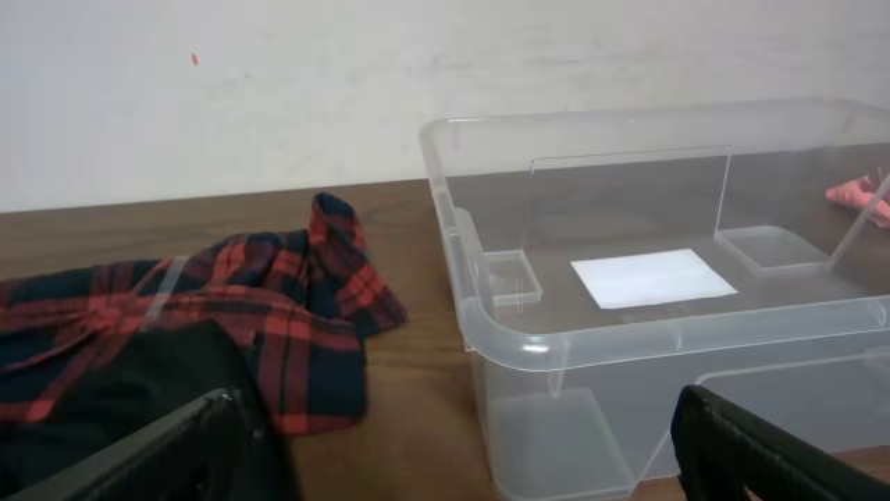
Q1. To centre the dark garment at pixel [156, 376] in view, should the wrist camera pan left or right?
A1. Left

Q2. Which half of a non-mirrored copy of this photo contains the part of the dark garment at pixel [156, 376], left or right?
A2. Left

